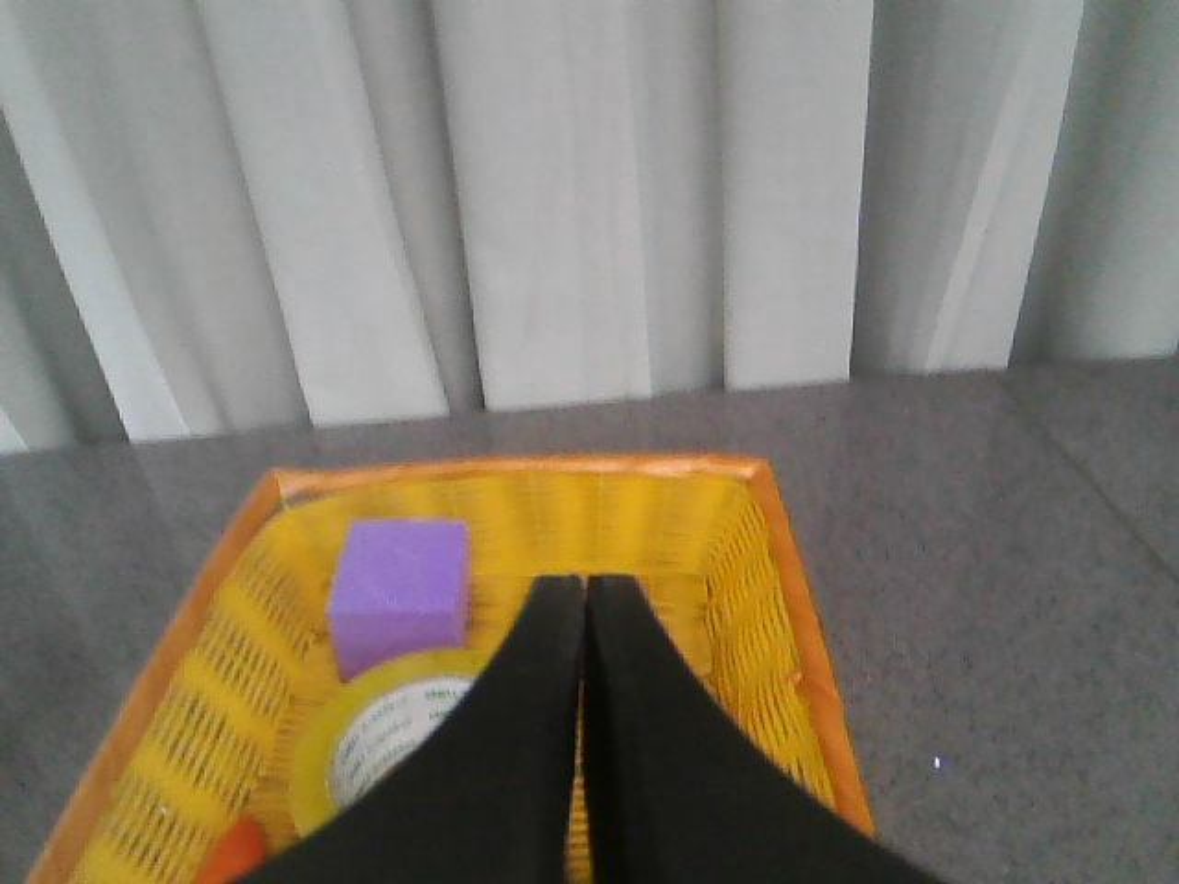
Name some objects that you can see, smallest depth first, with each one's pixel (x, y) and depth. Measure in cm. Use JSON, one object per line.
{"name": "yellow tape roll", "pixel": [376, 719], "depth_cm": 40.0}
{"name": "yellow bin", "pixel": [205, 735], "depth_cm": 40.2}
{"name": "purple cube", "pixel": [400, 586], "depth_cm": 43.9}
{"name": "white curtain", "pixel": [218, 216], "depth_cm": 60.5}

